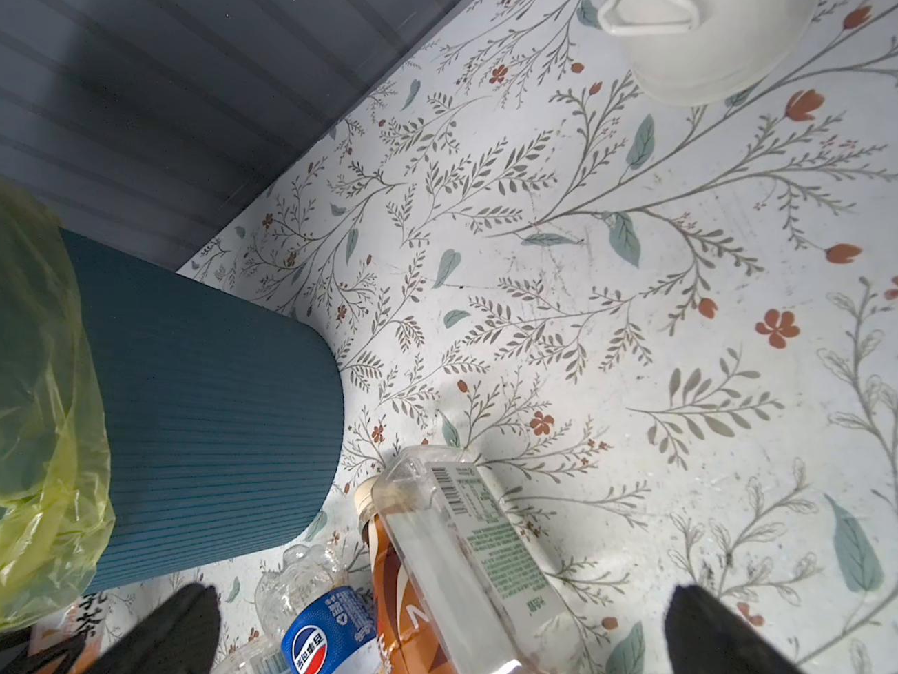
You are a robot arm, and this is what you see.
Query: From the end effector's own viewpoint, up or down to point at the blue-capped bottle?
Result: down
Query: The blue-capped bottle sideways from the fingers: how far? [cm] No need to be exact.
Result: left by 8 centimetres
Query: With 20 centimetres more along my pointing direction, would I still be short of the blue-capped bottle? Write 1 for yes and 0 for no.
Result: 0
